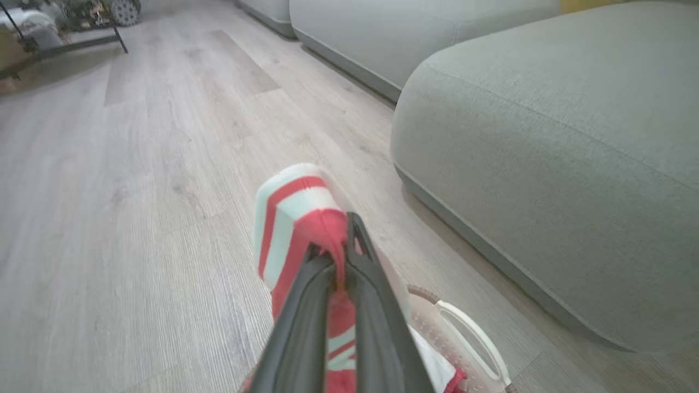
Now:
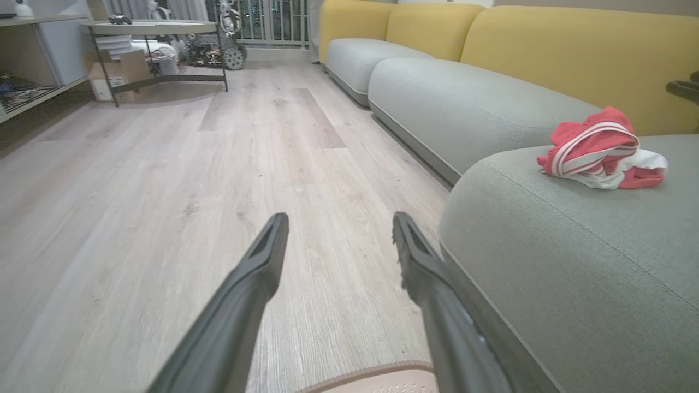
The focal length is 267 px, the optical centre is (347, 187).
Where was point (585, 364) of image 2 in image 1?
[548, 246]
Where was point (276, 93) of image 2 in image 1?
[186, 42]
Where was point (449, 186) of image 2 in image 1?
[394, 105]
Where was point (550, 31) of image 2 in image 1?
out of view
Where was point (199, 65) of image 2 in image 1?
[86, 29]
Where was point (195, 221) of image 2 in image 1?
[128, 208]
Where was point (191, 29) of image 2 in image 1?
out of view
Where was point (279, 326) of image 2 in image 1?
[249, 289]
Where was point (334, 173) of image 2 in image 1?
[273, 118]
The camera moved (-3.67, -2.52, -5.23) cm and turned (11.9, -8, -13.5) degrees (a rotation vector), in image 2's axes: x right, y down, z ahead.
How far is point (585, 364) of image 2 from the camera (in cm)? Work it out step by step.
In image 1: (548, 246)
Lens distortion: too large to triangulate
Depth by eye: about 35.2 cm
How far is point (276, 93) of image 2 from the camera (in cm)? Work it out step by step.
In image 1: (186, 42)
Lens distortion: small
Corrected for the turn = (186, 42) rotated by (-11.9, 8, 13.5) degrees = (270, 89)
Disparity in x = 270 - 276 = -6 px, too small to triangulate
Depth by eye: about 212.4 cm
